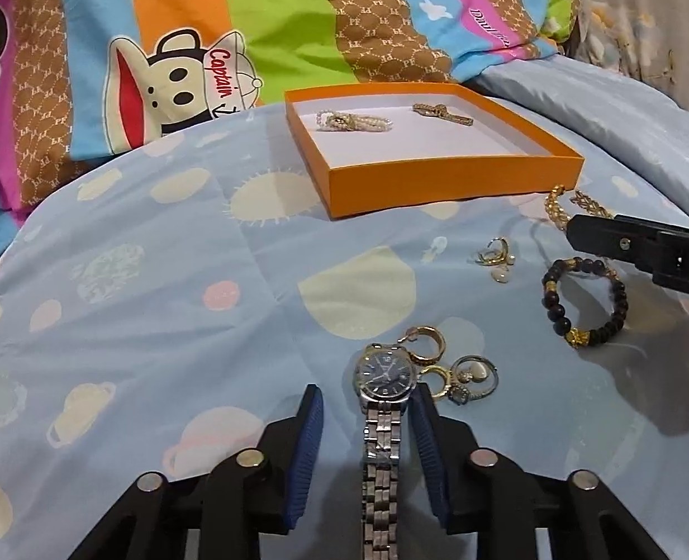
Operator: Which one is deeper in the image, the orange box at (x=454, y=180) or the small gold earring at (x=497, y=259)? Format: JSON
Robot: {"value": "orange box"}
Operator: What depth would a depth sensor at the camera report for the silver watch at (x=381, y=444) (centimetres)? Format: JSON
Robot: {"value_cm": 10.6}
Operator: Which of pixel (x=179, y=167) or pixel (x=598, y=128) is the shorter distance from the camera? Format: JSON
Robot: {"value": "pixel (x=179, y=167)"}
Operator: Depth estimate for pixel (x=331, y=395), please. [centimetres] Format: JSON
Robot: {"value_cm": 12.5}
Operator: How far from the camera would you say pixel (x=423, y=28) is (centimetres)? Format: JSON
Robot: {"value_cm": 44.8}
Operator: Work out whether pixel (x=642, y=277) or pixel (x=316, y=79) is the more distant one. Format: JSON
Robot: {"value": "pixel (x=316, y=79)"}
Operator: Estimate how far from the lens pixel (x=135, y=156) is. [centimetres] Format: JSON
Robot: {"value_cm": 29.1}
